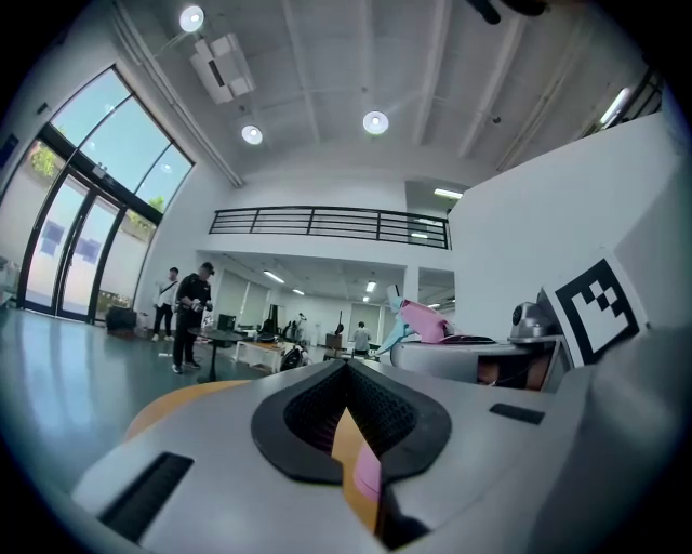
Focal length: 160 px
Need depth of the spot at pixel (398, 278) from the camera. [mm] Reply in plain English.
From the viewpoint of this photo, the spot at pixel (398, 278) is 3970 millimeters away.

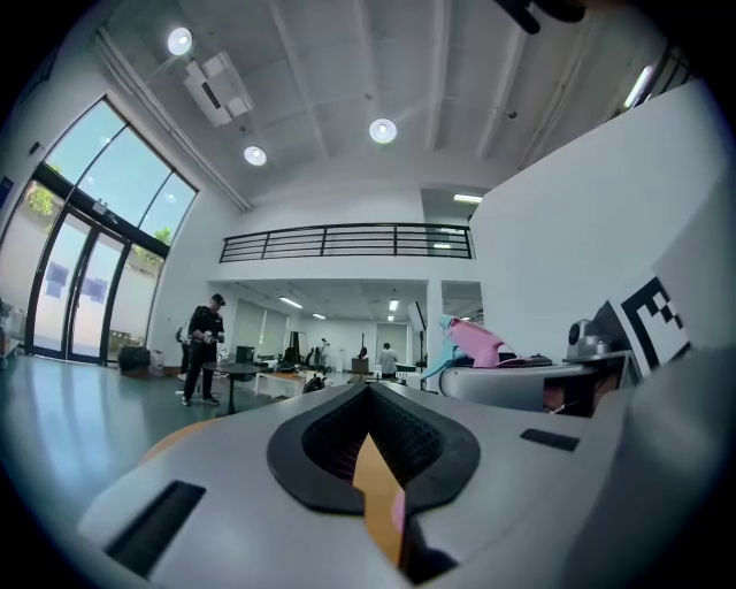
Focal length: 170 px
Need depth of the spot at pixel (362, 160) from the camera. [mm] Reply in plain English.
From the viewpoint of this photo, the spot at pixel (362, 160) is 3610 millimeters away.

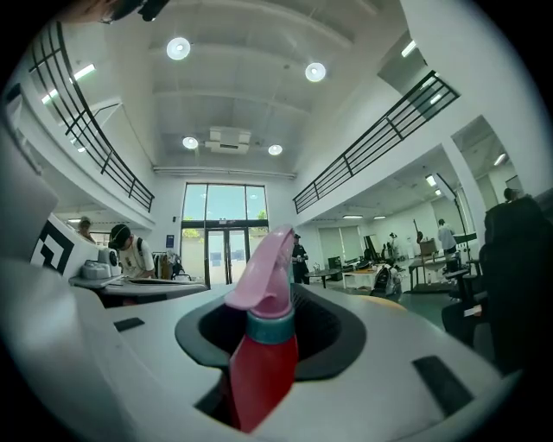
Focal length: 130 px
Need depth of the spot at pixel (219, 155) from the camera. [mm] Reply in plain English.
From the viewpoint of this photo, the spot at pixel (219, 155) is 4821 millimeters away.

